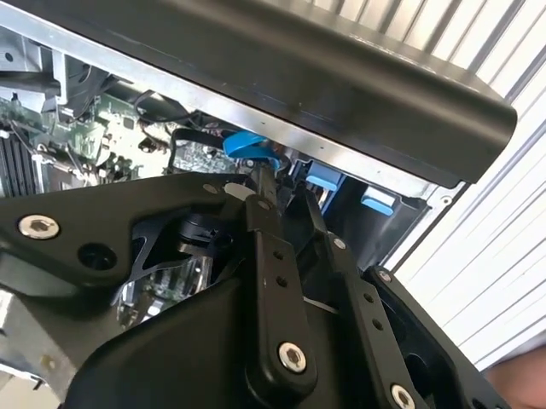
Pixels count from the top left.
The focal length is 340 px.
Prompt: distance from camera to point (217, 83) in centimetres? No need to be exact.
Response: 14 centimeters.

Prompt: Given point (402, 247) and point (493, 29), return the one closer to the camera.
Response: Point (402, 247).

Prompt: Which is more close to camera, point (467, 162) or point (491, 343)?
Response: Point (467, 162).

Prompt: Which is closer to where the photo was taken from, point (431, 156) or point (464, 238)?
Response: Point (431, 156).

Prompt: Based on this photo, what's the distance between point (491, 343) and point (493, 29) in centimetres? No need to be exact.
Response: 38 centimeters.

